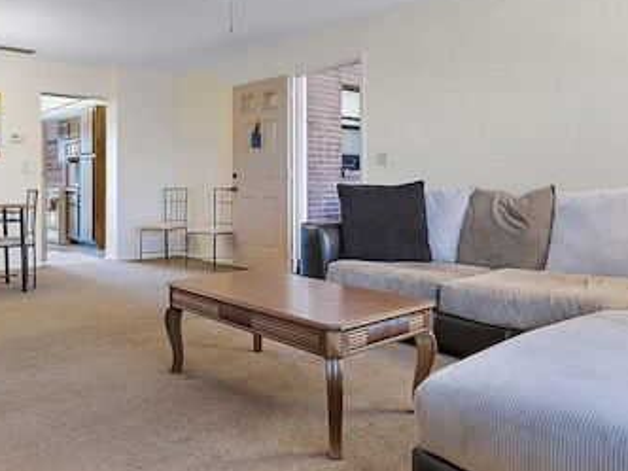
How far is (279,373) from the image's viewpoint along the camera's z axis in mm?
2912

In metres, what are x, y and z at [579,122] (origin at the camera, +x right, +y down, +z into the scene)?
(1.69, -0.73, 3.51)

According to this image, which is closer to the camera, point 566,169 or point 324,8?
point 566,169

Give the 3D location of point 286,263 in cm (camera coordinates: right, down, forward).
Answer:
(-28, 26, 574)

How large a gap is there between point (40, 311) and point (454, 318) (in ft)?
10.2

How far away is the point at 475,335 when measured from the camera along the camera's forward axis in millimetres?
2900

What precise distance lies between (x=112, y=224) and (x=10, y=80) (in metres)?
2.03

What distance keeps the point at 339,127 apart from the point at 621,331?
468 centimetres

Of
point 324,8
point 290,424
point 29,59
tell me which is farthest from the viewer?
point 29,59

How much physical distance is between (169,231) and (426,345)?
17.1 ft

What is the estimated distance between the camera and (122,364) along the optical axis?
307cm

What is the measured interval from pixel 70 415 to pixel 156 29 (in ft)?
12.4

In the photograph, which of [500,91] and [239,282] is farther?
[500,91]

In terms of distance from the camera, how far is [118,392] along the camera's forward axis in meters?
2.67

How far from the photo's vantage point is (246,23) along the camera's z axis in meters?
4.91

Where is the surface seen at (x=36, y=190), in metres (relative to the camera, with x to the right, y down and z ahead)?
(-2.95, -0.50, 5.89)

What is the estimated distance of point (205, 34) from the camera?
17.3 ft

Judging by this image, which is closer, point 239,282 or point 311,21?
point 239,282

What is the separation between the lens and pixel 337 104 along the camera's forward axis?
619 cm

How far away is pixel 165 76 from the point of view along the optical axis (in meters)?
7.18

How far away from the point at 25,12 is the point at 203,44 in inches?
68.6

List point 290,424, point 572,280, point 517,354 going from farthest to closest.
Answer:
point 572,280, point 290,424, point 517,354

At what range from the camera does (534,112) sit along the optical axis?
3.70 meters
